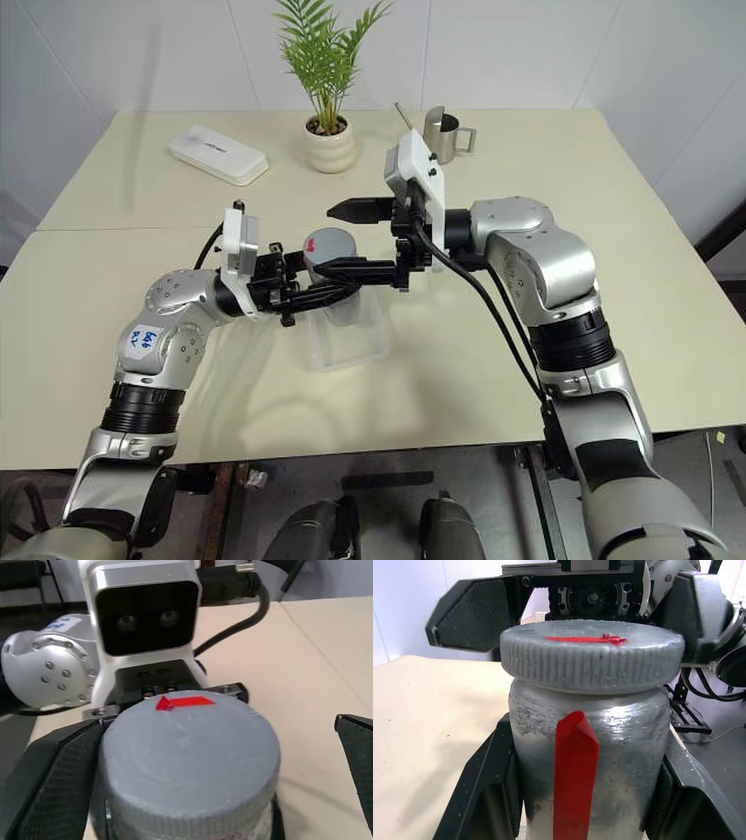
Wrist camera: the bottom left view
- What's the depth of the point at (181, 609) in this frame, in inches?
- 5.5 inches
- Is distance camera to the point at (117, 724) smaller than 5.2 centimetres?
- No
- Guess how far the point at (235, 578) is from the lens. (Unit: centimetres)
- 16.1 centimetres
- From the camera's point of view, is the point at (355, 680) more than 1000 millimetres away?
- No
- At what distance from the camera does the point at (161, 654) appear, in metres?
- 0.164 metres
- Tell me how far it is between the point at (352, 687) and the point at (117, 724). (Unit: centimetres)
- 42.7 centimetres
